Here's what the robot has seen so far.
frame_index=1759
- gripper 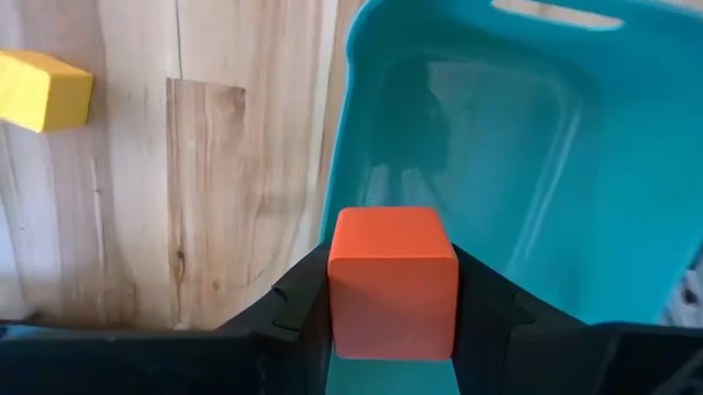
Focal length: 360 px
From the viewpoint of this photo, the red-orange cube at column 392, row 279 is 8.1 centimetres away.
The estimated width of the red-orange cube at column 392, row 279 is 3.0 centimetres.
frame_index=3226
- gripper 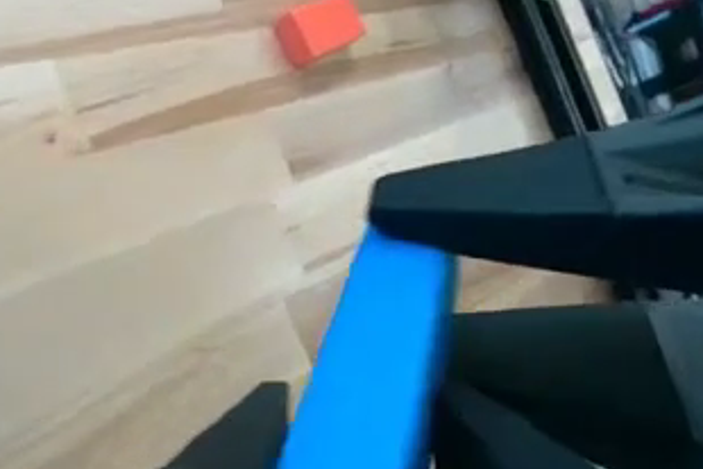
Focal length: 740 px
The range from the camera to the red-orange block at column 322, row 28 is 42.8 centimetres.
